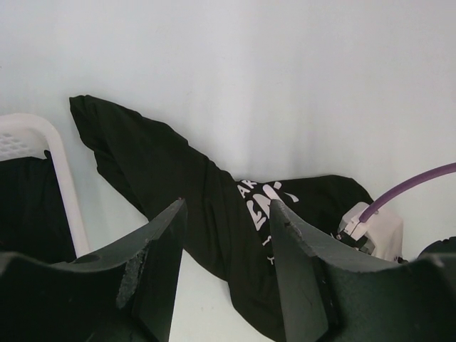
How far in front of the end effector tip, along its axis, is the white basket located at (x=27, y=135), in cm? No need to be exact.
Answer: 14
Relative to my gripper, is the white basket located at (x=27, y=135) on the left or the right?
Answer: left
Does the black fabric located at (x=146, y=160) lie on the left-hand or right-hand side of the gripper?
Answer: left
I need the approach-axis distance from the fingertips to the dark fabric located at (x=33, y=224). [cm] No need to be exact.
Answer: 7
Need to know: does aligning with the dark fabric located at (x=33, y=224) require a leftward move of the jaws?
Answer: yep
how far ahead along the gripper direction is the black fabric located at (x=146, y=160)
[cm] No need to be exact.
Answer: 16
